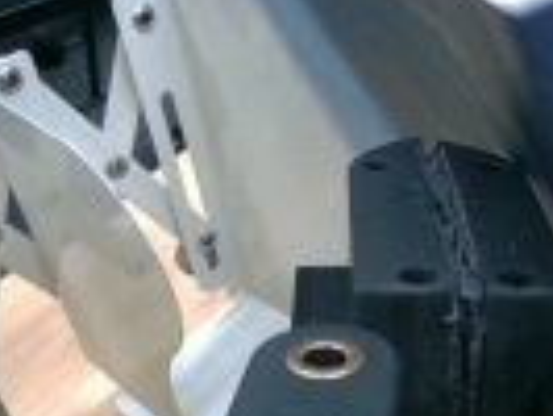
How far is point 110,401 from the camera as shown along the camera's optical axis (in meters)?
0.394

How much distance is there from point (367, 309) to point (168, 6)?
27.6 centimetres

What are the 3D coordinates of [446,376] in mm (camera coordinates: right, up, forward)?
(17, -17, 87)

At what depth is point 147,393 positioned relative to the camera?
0.352 meters

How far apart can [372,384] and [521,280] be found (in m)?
0.024

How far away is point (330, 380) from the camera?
2.87 inches

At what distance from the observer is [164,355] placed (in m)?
0.319

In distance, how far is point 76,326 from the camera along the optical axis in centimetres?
37.0

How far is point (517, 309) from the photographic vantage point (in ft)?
0.277

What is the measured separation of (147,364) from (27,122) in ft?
0.322

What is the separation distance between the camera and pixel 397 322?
0.284 ft

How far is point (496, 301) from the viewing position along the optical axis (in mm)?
84

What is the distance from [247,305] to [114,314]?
102 millimetres

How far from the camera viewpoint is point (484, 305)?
8.5 cm

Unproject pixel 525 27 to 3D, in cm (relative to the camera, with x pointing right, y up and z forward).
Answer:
(2.3, 1.7, 8.2)

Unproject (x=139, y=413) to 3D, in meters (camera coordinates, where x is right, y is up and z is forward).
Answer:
(-0.056, -0.087, 0.383)

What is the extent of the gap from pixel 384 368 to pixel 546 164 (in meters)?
0.032
